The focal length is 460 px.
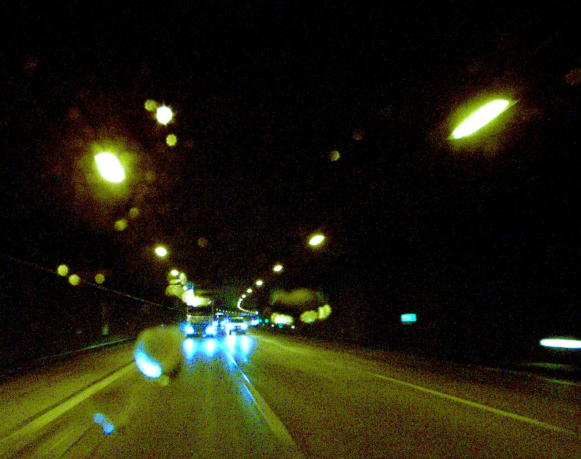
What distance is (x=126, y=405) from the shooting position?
8.12 m

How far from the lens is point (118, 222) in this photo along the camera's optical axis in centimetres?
1397

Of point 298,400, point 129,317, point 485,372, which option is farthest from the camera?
point 129,317

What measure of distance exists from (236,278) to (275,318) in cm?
3321

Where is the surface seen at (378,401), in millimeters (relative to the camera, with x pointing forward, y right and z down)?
(9166, 1781, 3424)

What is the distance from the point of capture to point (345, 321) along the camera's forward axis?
1273 inches

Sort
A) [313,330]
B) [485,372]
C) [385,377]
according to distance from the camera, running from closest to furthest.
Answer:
[385,377] → [485,372] → [313,330]

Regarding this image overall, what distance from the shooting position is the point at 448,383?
1197cm

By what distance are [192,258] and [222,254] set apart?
98.1 inches

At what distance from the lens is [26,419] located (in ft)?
22.3

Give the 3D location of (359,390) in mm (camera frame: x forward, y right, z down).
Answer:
(10506, 1608, 3667)

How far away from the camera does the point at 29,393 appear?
927 centimetres

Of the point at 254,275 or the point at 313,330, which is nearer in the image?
the point at 254,275

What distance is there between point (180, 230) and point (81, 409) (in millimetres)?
9571

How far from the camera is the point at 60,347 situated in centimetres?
1782

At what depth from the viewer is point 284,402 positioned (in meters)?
8.78

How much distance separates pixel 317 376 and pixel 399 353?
343 inches

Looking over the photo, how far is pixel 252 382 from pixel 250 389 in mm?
1290

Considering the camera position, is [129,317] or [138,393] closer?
[138,393]

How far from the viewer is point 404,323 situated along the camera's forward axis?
23.2 metres

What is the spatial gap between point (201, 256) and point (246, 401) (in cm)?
2034

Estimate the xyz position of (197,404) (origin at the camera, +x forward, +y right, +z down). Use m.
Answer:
(8.31, -1.78, 3.35)
